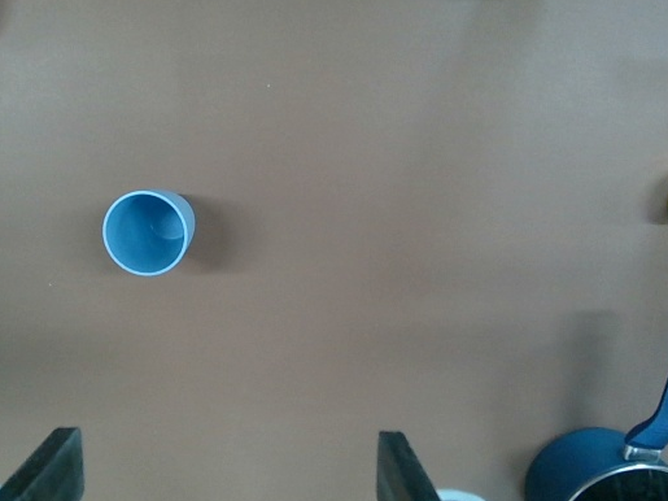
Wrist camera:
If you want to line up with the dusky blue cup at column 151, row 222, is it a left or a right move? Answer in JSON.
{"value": "left"}

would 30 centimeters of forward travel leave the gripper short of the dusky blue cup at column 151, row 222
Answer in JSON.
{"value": true}

